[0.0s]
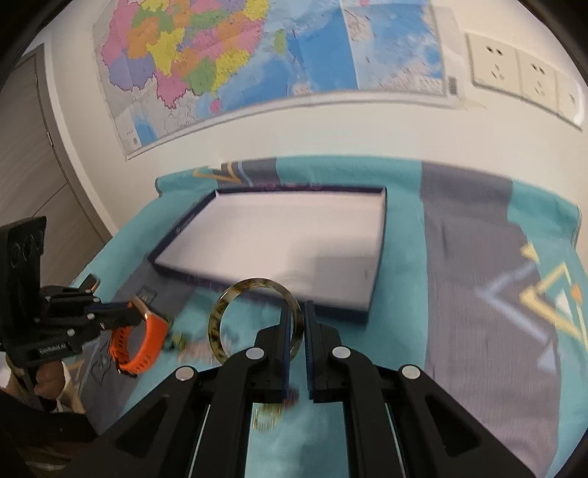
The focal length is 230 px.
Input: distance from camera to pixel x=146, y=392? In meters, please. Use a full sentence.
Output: The z-distance from the camera to pixel x=146, y=392 is 0.163 m.
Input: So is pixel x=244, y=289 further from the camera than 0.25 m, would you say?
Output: no
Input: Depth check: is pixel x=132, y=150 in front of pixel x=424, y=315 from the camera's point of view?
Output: no
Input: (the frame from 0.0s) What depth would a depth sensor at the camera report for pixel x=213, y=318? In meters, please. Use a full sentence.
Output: The camera sees pixel x=213, y=318 at a depth of 0.136 m.
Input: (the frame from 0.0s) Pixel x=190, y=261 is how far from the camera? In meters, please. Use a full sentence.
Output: The distance from the camera to pixel x=190, y=261 comes out to 0.297 m.
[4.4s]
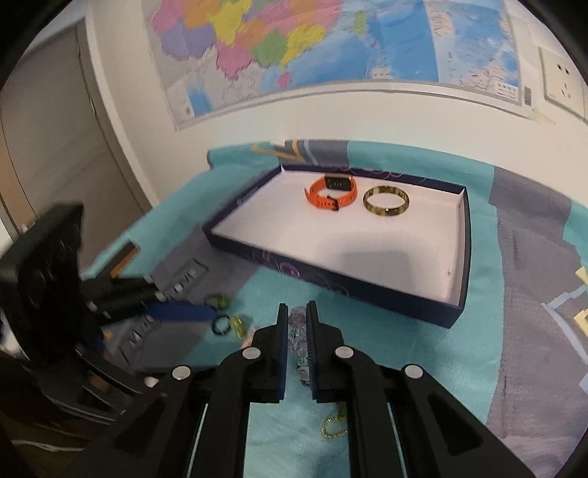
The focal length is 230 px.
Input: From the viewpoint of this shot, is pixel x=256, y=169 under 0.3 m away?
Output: no
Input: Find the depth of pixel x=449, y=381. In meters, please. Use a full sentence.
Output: In this image, the depth of pixel x=449, y=381 is roughly 0.115 m.
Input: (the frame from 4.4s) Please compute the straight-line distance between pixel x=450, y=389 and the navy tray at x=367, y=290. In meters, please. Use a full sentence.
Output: Measured point to point, pixel x=450, y=389 and the navy tray at x=367, y=290 are 0.105 m apart.
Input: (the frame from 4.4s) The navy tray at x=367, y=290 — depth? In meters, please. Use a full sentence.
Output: The distance from the camera to the navy tray at x=367, y=290 is 0.169 m.
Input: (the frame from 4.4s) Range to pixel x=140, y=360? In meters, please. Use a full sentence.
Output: The distance from the camera to pixel x=140, y=360 comes out to 0.184 m.
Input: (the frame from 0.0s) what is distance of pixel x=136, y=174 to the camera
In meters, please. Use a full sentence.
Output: Measured from the camera, pixel x=136, y=174 is 0.639 m away.
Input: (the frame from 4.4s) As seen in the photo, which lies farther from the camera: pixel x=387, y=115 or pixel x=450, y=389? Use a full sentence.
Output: Between pixel x=387, y=115 and pixel x=450, y=389, the object deeper in the scene is pixel x=387, y=115.
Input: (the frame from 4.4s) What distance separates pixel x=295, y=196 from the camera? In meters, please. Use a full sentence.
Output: The camera is separated from pixel x=295, y=196 by 0.333 m.
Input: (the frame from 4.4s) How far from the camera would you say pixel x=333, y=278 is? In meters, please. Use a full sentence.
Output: In camera coordinates, pixel x=333, y=278 has a depth of 0.184 m.
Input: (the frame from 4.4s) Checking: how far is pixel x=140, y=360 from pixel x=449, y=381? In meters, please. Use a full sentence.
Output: The direct distance between pixel x=140, y=360 and pixel x=449, y=381 works out to 0.289 m.
